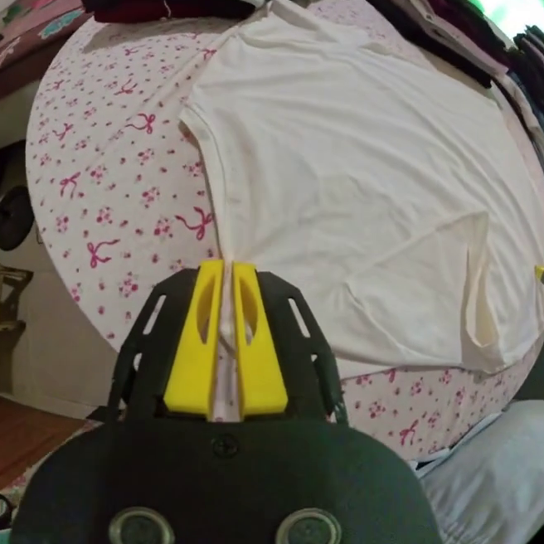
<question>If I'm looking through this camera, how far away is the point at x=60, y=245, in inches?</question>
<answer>5.4 in</answer>
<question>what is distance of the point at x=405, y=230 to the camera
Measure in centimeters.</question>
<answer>19.0 cm</answer>
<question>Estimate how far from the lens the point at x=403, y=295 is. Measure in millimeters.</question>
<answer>180 mm</answer>
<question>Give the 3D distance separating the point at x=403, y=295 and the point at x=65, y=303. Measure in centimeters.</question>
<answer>109.4 cm</answer>
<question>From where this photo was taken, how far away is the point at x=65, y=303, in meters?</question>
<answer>0.707 m</answer>
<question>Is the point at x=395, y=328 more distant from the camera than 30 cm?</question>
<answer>no</answer>
